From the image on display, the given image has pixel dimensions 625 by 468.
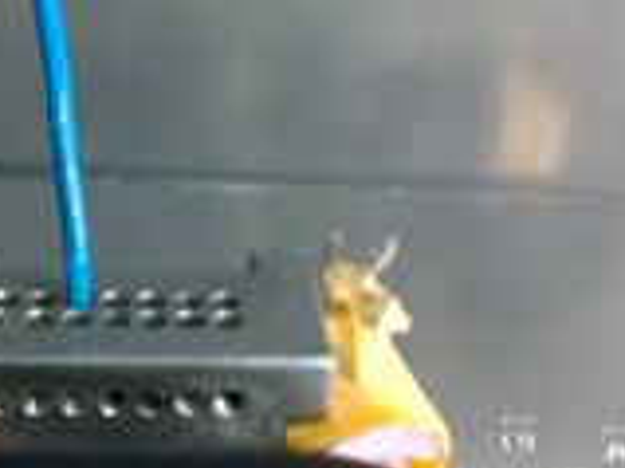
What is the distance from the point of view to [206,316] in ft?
0.40

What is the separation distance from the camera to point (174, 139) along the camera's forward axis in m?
0.27

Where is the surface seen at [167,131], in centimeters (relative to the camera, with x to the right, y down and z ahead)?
(-3.3, -2.3, 26.8)

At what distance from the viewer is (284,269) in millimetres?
130

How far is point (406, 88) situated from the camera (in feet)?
0.84

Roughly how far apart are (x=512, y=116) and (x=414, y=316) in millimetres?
48

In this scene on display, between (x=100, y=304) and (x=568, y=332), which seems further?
(x=568, y=332)

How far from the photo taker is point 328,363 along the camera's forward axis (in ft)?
0.38

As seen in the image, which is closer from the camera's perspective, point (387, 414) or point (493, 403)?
point (387, 414)

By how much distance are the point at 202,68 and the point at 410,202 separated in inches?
2.14

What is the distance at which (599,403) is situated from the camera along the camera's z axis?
263 mm

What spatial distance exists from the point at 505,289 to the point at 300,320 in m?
0.15

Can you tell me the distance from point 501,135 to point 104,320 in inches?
5.90

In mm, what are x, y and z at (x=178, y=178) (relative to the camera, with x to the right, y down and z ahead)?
(-30, -13, 270)

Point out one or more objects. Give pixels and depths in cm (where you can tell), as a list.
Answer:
- connector (108, 340): 11.6 cm
- blue cable (45, 13)

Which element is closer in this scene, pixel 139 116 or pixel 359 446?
pixel 359 446

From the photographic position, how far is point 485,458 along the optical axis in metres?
0.27

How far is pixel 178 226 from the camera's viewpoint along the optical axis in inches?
10.73
